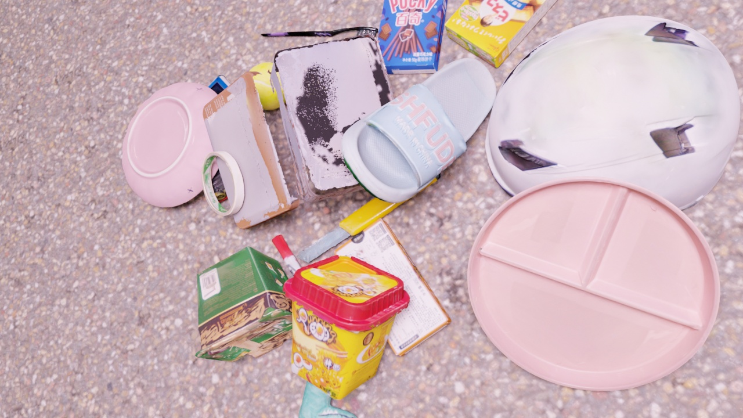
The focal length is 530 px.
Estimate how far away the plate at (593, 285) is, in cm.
53.3
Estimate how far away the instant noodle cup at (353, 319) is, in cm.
59.6
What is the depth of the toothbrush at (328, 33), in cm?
77.7
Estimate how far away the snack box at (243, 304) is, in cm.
65.8
